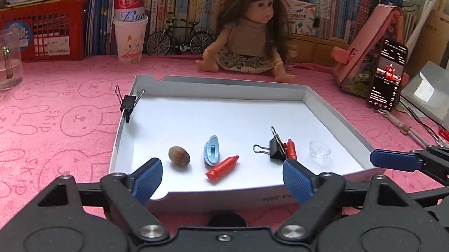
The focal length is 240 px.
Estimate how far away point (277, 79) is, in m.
0.527
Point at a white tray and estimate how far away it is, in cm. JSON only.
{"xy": [225, 87], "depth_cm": 39.8}
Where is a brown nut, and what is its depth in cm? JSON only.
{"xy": [179, 156], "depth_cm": 24.0}
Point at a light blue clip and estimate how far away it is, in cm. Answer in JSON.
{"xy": [211, 155], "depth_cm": 25.9}
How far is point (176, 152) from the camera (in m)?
0.240
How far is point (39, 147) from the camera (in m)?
0.220
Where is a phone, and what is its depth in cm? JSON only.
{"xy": [386, 76], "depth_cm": 46.9}
